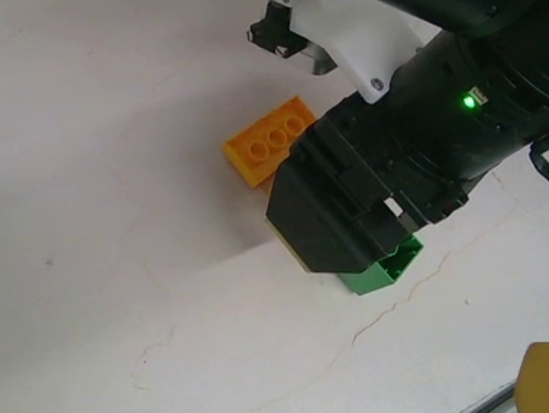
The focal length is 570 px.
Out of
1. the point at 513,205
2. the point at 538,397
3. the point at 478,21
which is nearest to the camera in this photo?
the point at 538,397

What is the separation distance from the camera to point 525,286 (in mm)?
397

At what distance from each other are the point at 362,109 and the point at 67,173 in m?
0.17

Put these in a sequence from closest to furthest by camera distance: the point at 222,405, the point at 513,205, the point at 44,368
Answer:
the point at 44,368 → the point at 222,405 → the point at 513,205

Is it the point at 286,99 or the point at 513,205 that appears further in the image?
the point at 513,205

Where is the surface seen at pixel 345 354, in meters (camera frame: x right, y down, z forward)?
(0.039, 0.083, 0.332)

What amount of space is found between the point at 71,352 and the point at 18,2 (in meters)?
0.21

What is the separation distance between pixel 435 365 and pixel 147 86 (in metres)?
0.24

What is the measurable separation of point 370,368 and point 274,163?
129mm

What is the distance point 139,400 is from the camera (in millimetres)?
282

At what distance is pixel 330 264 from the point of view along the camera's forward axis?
0.864 feet

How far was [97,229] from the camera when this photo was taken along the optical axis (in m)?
0.30

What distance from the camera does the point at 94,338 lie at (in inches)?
11.14

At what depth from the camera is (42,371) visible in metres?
0.27

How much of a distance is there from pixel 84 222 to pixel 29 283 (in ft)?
0.14

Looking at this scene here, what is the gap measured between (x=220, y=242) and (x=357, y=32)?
0.481 ft

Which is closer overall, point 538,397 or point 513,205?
point 538,397

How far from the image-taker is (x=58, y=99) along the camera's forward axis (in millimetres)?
314

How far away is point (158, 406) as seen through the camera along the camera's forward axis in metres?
0.28

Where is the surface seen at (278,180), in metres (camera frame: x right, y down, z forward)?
(0.002, -0.012, 0.254)

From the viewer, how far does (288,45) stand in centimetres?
25.6

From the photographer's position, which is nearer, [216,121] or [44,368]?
[44,368]

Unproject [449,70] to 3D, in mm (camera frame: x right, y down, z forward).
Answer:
(60, -47, 200)
